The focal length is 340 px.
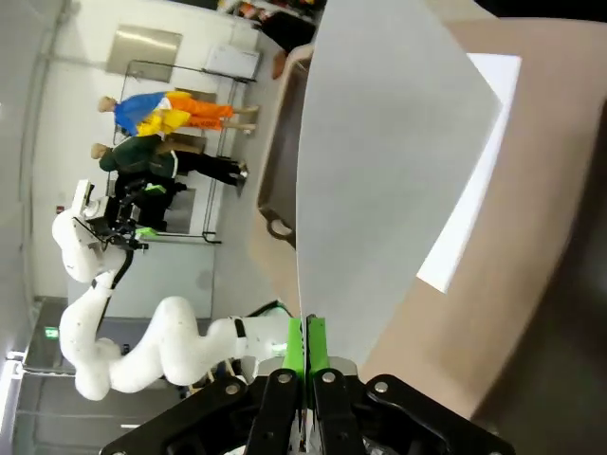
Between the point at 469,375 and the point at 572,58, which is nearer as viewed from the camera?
the point at 572,58

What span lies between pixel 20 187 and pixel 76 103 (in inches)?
46.38

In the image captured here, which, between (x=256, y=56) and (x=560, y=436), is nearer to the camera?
(x=560, y=436)

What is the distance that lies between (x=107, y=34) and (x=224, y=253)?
313.1 cm

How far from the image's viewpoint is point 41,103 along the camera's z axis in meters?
2.949

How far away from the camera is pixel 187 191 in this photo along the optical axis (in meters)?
4.290

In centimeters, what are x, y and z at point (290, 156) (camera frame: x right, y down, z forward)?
(-3.5, -18.8, 77.7)

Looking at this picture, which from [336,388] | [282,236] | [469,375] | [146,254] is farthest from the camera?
[146,254]

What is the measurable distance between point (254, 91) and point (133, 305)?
10.771ft

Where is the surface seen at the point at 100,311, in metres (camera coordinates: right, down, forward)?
(-0.573, 0.205, 0.821)

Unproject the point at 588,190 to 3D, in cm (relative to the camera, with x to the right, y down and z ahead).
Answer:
(26.1, -4.4, 23.6)

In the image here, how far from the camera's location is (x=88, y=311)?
2.588 feet

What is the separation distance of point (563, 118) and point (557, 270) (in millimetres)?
154

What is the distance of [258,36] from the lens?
382.1 centimetres

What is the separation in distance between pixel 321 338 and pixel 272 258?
716 mm

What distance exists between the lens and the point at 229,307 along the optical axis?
3.930 m

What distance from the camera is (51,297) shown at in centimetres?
377.5

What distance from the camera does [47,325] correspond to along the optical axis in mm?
3508

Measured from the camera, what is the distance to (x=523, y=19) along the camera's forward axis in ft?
0.940

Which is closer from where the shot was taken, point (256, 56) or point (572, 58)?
point (572, 58)

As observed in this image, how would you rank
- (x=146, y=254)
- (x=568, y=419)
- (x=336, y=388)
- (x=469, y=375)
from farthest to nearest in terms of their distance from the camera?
1. (x=146, y=254)
2. (x=469, y=375)
3. (x=568, y=419)
4. (x=336, y=388)

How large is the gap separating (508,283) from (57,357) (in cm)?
446.8

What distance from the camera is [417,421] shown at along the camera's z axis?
8.0 cm
